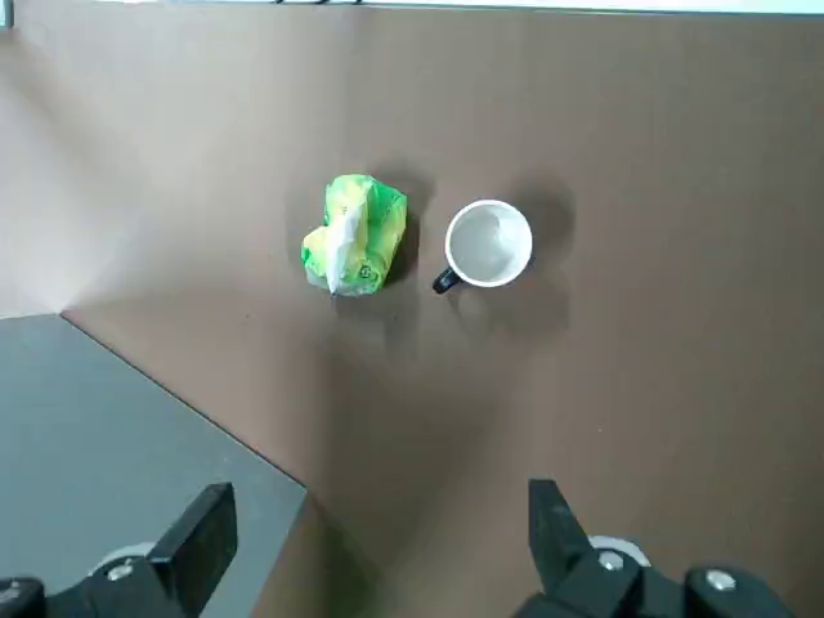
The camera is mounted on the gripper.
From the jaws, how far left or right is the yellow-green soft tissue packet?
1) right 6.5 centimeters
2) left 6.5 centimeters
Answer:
2
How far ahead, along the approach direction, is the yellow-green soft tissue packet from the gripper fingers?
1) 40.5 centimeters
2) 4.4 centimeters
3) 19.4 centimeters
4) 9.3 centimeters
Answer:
1
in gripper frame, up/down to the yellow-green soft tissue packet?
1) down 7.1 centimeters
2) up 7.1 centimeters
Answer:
2
